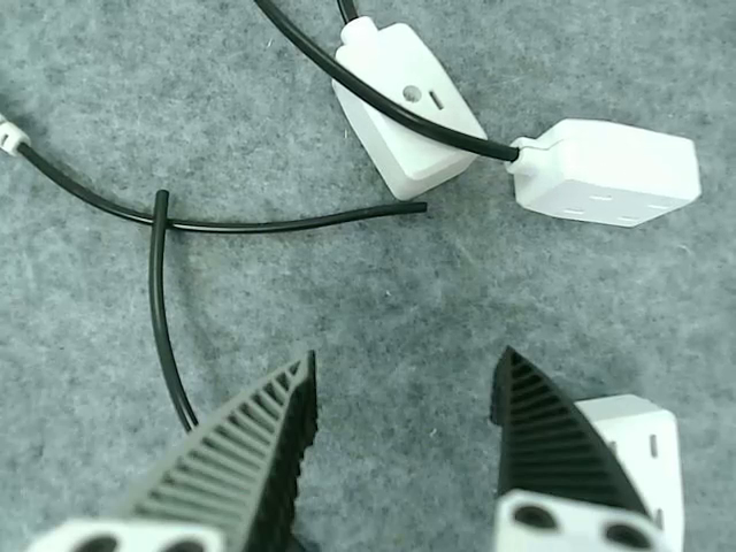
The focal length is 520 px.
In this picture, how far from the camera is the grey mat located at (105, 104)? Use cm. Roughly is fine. 15
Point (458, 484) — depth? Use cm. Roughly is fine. 15
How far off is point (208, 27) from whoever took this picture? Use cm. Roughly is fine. 16
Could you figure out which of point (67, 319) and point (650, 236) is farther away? point (650, 236)
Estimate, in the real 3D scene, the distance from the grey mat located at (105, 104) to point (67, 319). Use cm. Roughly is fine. 6
